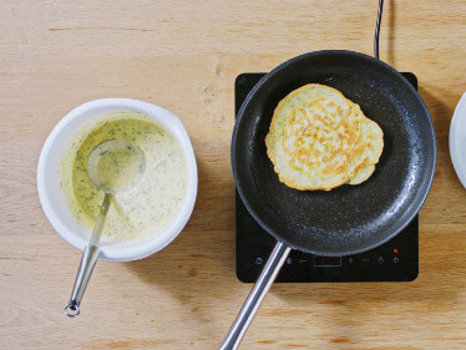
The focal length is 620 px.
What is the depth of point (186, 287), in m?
0.94
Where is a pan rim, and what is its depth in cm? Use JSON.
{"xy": [425, 179], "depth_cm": 88.6}
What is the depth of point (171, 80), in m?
0.94
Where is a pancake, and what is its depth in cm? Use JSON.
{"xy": [322, 140], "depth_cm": 90.9}
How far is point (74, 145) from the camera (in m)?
0.85
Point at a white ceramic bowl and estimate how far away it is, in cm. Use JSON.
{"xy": [60, 199], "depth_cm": 83.0}
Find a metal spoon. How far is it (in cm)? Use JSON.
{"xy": [111, 179], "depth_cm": 87.4}
